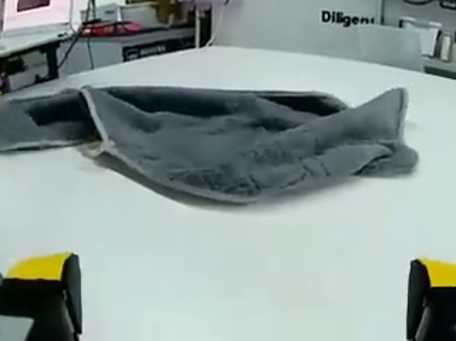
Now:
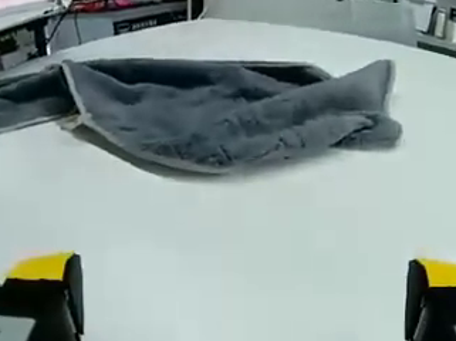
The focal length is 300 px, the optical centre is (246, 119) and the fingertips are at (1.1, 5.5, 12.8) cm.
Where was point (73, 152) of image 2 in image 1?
[94, 179]
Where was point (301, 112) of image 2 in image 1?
[322, 142]
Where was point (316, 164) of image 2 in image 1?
[337, 192]
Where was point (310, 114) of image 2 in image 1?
[330, 144]
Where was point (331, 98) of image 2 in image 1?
[350, 128]
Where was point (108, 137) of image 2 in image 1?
[132, 165]
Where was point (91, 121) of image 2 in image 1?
[114, 149]
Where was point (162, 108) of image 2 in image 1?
[184, 137]
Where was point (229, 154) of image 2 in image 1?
[258, 184]
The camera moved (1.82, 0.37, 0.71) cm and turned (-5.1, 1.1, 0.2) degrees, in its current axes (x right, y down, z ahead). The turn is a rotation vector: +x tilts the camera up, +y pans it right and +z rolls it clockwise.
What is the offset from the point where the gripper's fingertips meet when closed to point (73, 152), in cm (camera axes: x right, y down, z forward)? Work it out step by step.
In image 1: (94, 179)
Lens distortion: too large to triangulate
Depth by eye ≈ 28.0 cm
Right of the camera ≈ -18.4 cm
Down from the camera ≈ 3.5 cm
Offset = (right, down, depth) - fingertips = (-18.4, 3.5, 28.0) - (1.1, 5.5, 12.8) = (-19.5, -2.0, 15.2) cm
Between the fingers? no
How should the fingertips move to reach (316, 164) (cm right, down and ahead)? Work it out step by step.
In image 1: (337, 192)
Lens distortion: too large to triangulate
Depth by eye ≈ 28.3 cm
Right of the camera ≈ 6.8 cm
Down from the camera ≈ 4.3 cm
Offset = (right, down, depth) - fingertips = (6.8, 4.3, 28.3) - (1.1, 5.5, 12.8) = (5.7, -1.2, 15.5) cm
Between the fingers? no
